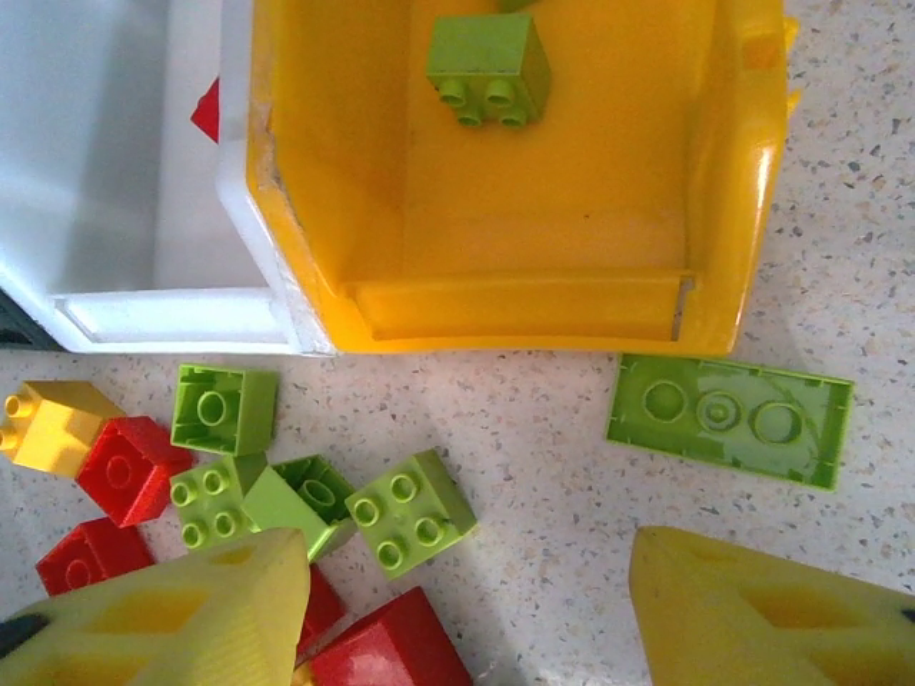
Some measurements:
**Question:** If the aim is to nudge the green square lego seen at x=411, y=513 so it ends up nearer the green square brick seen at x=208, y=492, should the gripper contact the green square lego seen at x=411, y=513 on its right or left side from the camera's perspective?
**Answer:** Right

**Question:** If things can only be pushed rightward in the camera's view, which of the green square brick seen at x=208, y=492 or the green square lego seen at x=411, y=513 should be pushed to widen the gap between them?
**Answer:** The green square lego

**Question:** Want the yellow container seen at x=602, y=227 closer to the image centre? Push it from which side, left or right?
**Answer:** Right

